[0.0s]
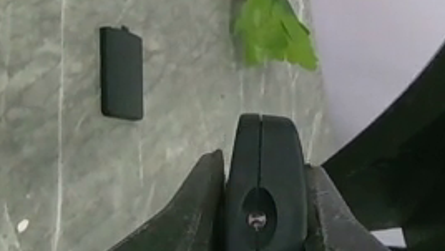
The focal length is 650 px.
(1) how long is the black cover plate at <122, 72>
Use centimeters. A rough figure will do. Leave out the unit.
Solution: 6
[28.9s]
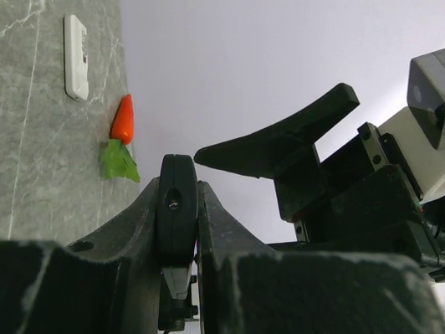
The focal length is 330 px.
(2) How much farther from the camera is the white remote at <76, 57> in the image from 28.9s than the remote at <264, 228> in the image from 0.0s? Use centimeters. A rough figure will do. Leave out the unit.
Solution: 40
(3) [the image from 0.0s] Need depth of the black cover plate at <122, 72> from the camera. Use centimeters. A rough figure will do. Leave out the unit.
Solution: 41
